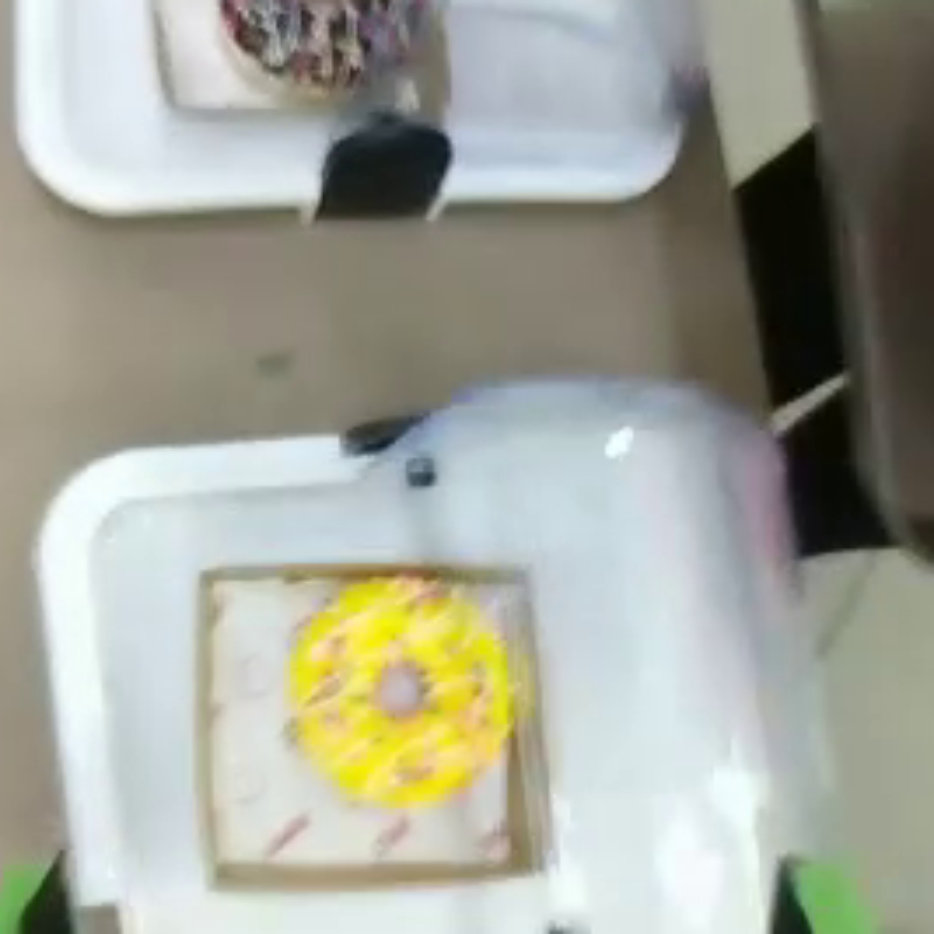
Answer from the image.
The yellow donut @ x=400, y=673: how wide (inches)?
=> About 3.5 in, judging by the image.
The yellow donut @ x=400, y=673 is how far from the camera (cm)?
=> It's 50.7 cm away.
